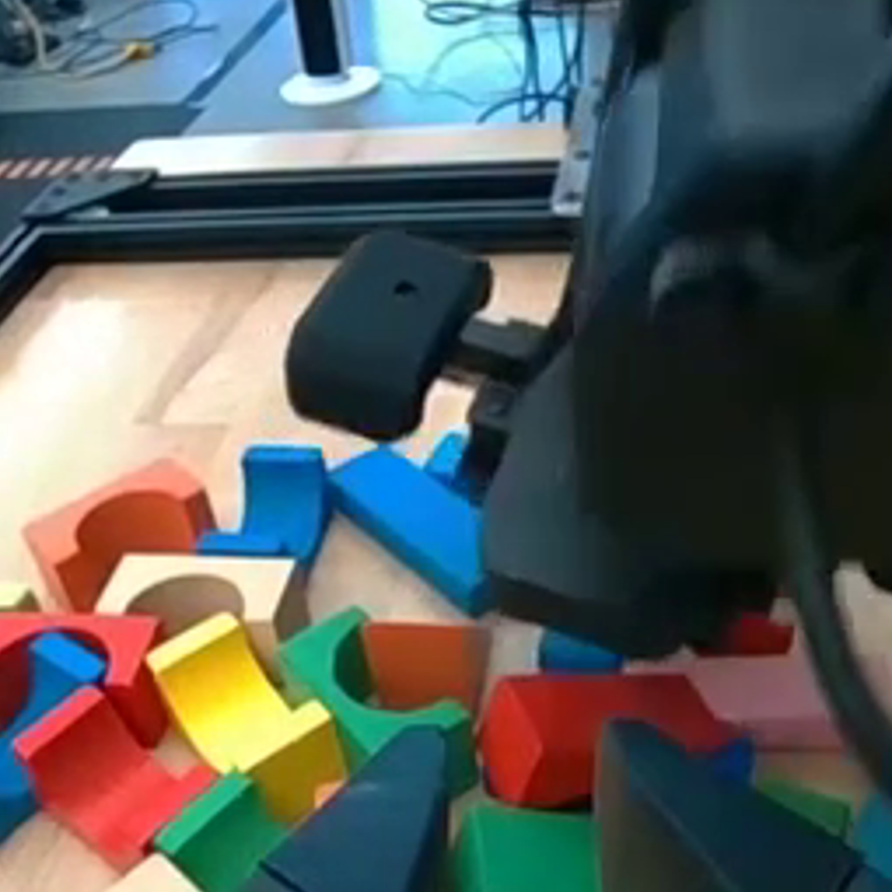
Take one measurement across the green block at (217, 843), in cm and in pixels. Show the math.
True size ≈ 2.7 cm
Endpoints: (186, 875), (260, 801)
Size in pixels = sqrt((260 - 186)^2 + (875 - 801)^2) = 105 px
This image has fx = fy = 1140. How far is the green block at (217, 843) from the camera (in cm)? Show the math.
Depth = focal length * true size / size in pixels = 1140 * 2.7 / 105 = 29.3 cm
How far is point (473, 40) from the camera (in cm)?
365.8
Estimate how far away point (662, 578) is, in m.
0.22
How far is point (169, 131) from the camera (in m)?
3.38
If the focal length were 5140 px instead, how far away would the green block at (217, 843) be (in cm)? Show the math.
Depth = focal length * true size / size in pixels = 5140 * 2.7 / 105 = 132.2 cm
